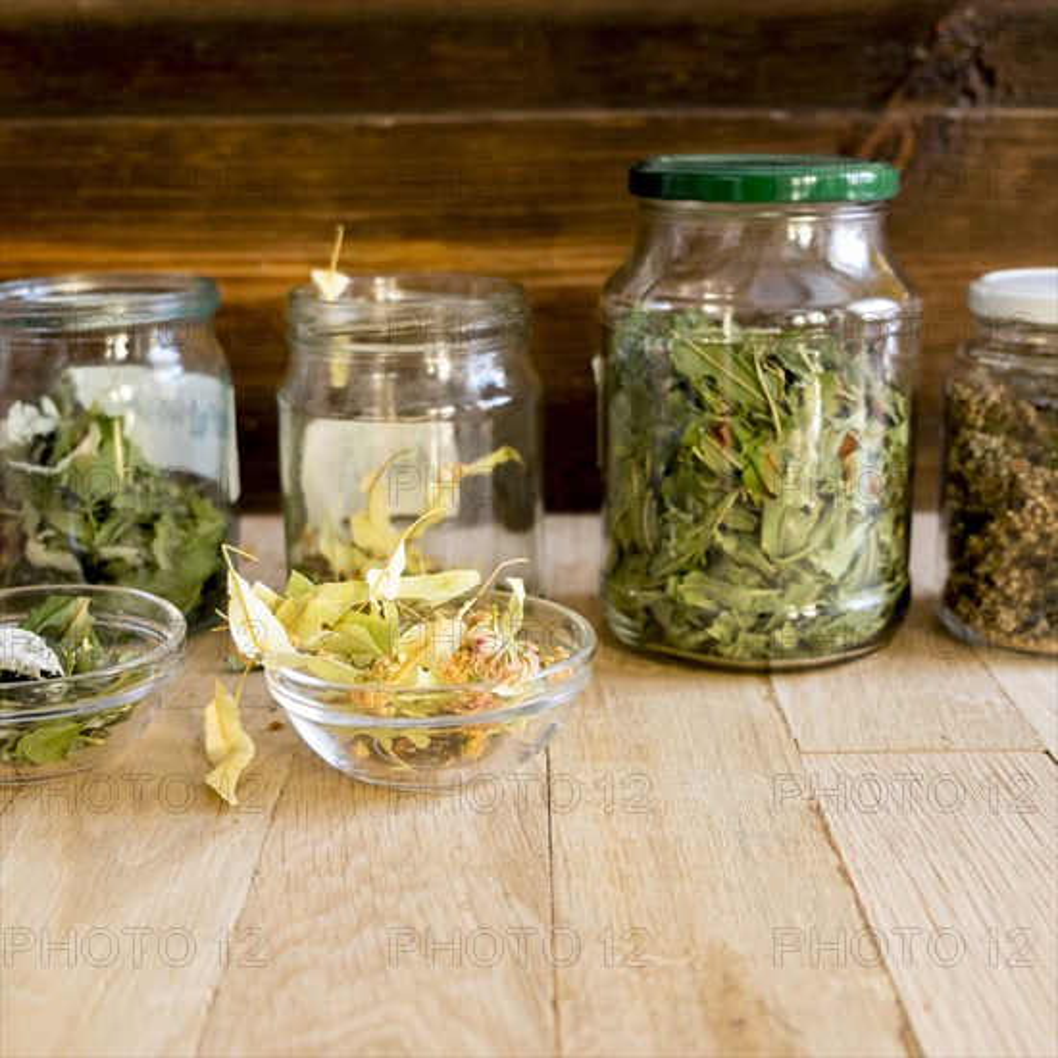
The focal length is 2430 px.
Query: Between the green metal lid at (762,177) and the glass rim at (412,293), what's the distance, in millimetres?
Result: 164 mm or so.
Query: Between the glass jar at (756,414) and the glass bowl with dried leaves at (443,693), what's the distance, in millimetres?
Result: 144 mm or so.
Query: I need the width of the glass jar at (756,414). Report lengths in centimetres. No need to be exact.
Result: The glass jar at (756,414): about 10 cm.
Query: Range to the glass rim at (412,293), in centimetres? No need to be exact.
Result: It's 84 cm away.
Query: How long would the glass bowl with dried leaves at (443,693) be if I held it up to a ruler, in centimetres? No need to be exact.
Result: Maybe 9 cm.
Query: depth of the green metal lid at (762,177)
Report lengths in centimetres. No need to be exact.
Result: The green metal lid at (762,177) sits about 72 cm away.
